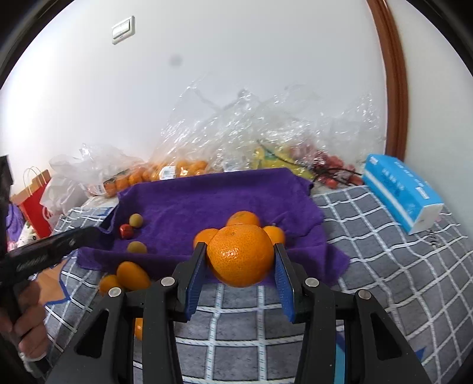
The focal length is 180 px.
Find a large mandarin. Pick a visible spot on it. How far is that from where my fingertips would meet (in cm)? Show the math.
Where the fingertips would meet: at (241, 251), depth ≈ 12.9 cm
Large mandarin: at (239, 255), depth ≈ 9.9 cm
Ahead = object depth − fingertip depth = 9.9 − 12.9 = -3.0 cm
Right of the fingertips ≈ -0.1 cm
Down from the fingertips ≈ -0.6 cm
Distance = √(ahead² + right² + down²) = √((-3.0)² + (-0.1)² + (-0.6)²) = 3.1 cm
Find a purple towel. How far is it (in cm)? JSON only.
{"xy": [207, 201], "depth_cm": 32.3}
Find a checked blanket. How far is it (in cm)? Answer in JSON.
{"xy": [384, 266], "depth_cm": 15.0}
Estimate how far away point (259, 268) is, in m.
0.099
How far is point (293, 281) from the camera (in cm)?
7.6
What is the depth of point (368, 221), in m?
0.217
